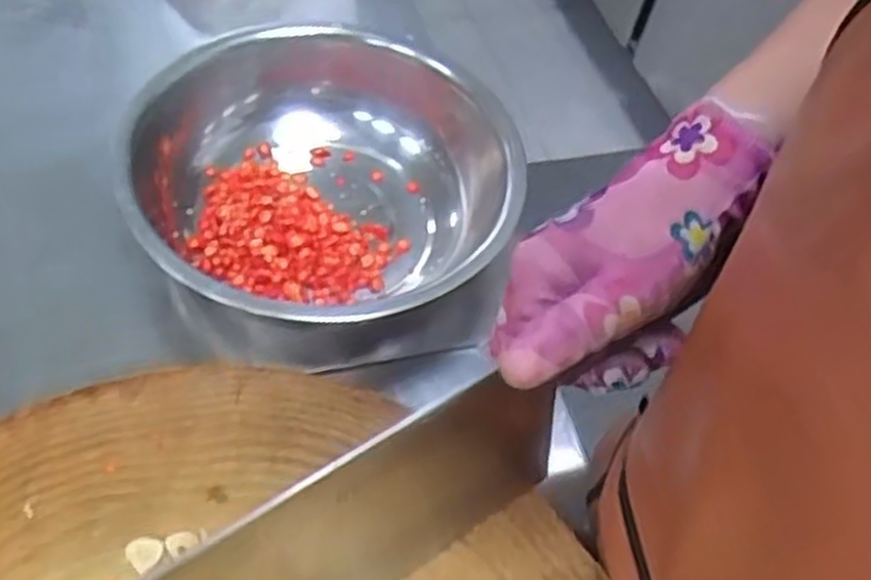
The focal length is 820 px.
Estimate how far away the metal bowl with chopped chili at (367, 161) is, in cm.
60.1
